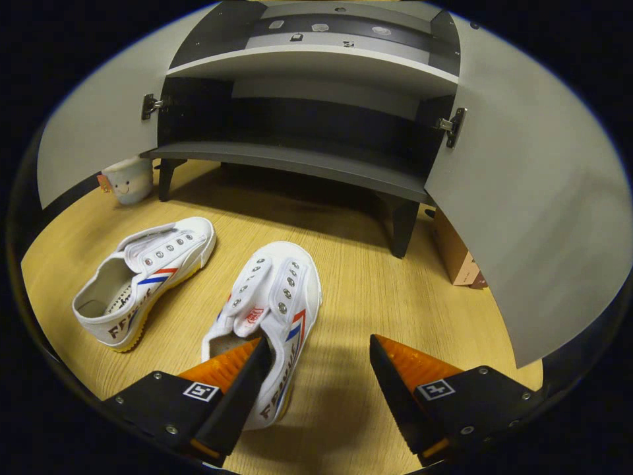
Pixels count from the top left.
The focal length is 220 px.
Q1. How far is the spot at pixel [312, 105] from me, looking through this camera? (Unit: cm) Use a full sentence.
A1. Relative to the camera, the spot at pixel [312, 105] sits at a depth of 40.8 cm.

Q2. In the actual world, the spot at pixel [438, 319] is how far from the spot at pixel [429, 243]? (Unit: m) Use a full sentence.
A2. The segment joining the spot at pixel [438, 319] and the spot at pixel [429, 243] has a length of 0.195 m.

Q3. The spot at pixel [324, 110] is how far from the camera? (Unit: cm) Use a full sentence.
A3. The spot at pixel [324, 110] lies at roughly 41.2 cm from the camera.

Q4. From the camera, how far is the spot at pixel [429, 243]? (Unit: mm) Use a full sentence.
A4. The range from the camera to the spot at pixel [429, 243] is 380 mm.

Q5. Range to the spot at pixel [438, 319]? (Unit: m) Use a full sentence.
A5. The range from the camera to the spot at pixel [438, 319] is 0.234 m.

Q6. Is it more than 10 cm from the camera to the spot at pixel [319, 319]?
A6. Yes

